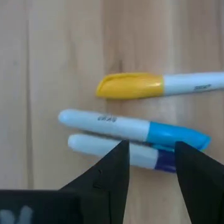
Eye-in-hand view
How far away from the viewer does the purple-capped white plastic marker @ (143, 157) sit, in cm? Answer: 11.3
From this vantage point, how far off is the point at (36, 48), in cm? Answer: 12.5
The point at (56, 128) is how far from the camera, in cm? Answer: 12.3
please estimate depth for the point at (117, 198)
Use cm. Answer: 6.9
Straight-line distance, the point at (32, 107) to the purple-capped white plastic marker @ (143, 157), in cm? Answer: 7.1
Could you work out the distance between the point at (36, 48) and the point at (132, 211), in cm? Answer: 11.4
